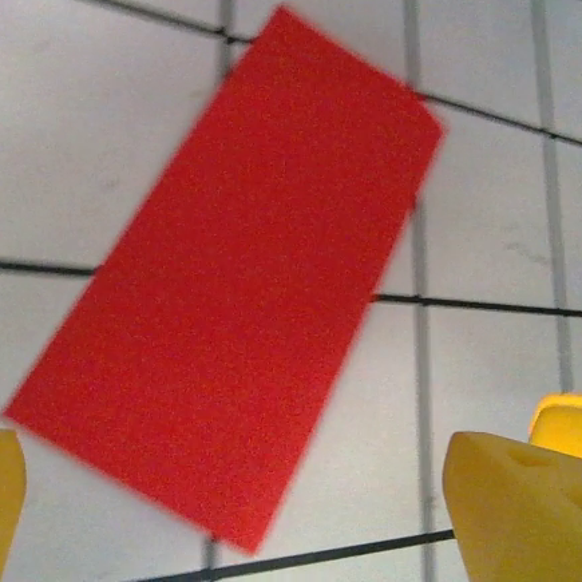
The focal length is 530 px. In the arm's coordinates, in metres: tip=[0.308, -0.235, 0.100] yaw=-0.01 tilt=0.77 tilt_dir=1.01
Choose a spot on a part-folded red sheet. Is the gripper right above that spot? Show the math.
Part-folded red sheet: at (183, 380)
Where the gripper would land: (106, 412)
Offset right in the picture ~ 0.027 m
Offset up in the picture ~ 0.009 m
Picture right, in the arm's axes = (cos(yaw), sin(yaw)) = (cos(-0.01), sin(-0.01)) = (1.000, -0.010)
Picture up, in the arm's axes = (-sin(yaw), cos(yaw)) = (0.010, 1.000)
Move = offset right * picture right + offset up * picture up = 0.027 * (1.000, -0.010) + 0.009 * (0.010, 1.000) = (0.027, 0.009) m
Goal = tip + move = (0.308, -0.235) + (0.027, 0.009) = (0.335, -0.226) m
Distance to move = sqrt(0.027**2 + 0.009**2) = 0.028 m
Lined up (within 0.02 m)? 0.028 >= 0.02, so no
